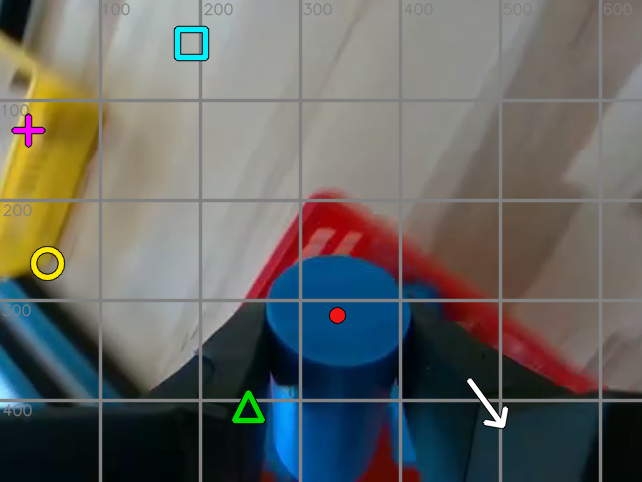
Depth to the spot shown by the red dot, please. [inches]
Around 3.5 inches.
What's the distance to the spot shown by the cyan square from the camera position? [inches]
The depth is 9.3 inches.
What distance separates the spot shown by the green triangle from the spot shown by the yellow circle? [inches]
It's about 11.3 inches.
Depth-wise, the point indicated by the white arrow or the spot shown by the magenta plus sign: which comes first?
The point indicated by the white arrow is closer.
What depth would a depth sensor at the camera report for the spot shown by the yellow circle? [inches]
The spot shown by the yellow circle sits about 11.5 inches away.
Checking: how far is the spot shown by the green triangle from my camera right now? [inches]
2.8 inches, roughly.
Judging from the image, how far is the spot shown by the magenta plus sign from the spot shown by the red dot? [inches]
Somewhere around 8.8 inches.
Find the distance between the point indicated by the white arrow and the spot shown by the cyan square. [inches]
9.5 inches or so.
